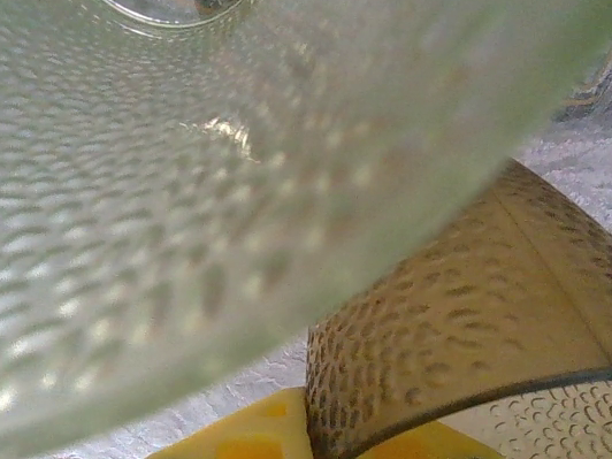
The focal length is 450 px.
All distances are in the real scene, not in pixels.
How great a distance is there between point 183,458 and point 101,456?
0.151 metres

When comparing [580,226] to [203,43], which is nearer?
[580,226]

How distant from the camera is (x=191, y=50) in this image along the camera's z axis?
115 mm

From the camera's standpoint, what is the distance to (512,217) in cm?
7.2

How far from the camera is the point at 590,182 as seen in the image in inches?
5.61

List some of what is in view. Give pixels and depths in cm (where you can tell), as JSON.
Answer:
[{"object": "yellowish cup", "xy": [175, 194]}, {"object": "amber cup", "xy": [486, 321], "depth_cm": 5.7}]

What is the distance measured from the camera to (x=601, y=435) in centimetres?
9.6

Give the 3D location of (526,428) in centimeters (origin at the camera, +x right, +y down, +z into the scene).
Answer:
(5.2, 4.7, 10.4)

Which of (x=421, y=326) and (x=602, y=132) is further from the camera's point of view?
(x=602, y=132)

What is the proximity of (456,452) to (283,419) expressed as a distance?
28 mm

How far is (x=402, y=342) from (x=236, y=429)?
0.032 metres

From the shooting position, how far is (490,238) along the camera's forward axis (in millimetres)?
69

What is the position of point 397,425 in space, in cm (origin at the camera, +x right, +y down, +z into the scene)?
(1.2, 2.5, 5.6)

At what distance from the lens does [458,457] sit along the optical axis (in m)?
0.062

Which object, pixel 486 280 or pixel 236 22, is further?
pixel 236 22

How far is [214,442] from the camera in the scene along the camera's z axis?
0.069 metres

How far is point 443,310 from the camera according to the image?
0.202 ft
